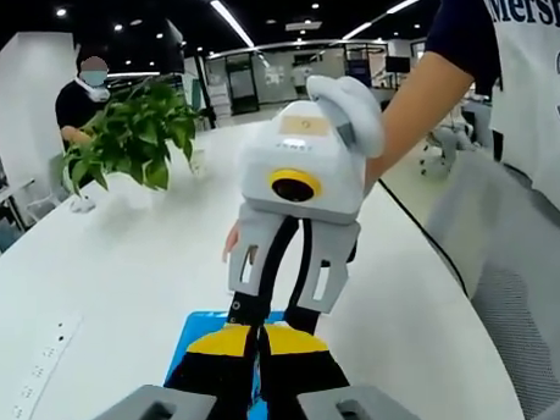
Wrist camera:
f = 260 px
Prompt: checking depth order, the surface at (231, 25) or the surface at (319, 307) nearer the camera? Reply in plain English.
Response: The surface at (319, 307).

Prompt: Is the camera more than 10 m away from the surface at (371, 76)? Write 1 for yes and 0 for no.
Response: 0

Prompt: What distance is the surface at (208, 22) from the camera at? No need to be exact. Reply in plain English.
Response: 3.6 m from the camera.

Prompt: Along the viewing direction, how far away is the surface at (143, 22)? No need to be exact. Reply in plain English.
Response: Maybe 2.8 m.

